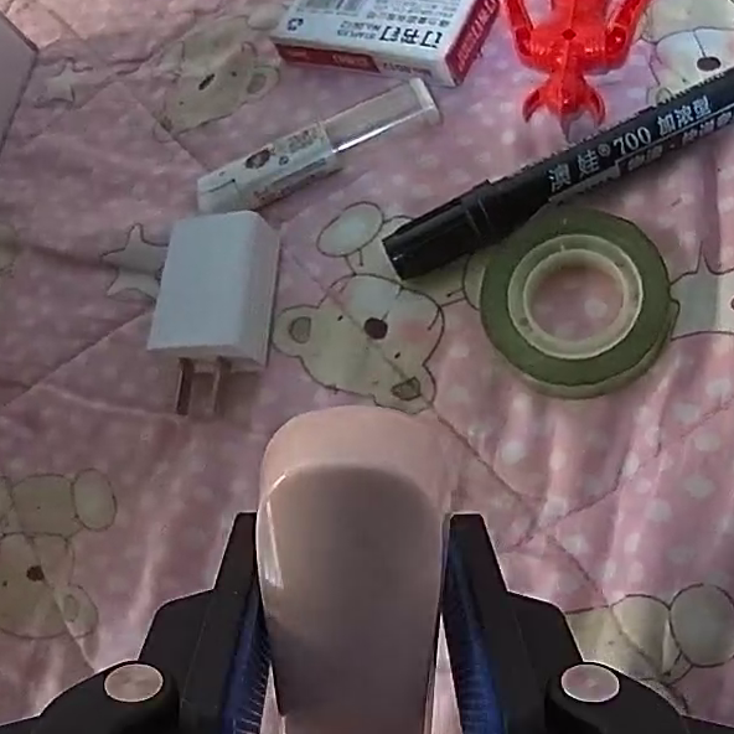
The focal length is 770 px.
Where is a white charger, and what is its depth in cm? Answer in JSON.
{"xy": [213, 300], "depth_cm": 20.7}
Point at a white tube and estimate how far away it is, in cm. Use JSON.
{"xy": [319, 145], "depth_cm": 22.7}
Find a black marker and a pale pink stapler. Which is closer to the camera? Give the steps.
Black marker: pixel (610, 164), depth: about 19.0 cm
Pale pink stapler: pixel (350, 610), depth: about 9.2 cm
Compare the depths: 9.2 < 19.0
Answer: pale pink stapler
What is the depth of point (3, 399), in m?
0.248
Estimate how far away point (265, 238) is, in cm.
21.8
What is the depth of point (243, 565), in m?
0.103
